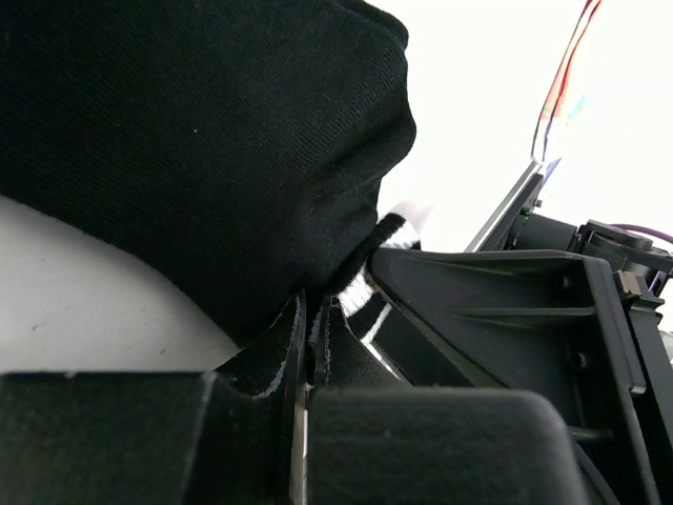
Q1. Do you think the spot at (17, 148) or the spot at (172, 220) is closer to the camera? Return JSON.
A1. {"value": "spot at (17, 148)"}

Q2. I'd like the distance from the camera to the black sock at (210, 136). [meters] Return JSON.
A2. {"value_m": 0.094}

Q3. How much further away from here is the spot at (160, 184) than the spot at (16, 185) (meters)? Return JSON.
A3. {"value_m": 0.020}

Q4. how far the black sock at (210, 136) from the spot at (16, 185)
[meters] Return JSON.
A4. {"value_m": 0.039}

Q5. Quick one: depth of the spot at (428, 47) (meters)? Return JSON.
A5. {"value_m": 0.171}

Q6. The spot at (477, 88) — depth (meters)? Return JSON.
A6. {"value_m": 0.237}

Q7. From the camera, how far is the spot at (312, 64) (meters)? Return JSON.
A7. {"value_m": 0.111}

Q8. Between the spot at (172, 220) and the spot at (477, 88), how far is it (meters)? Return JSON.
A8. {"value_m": 0.206}

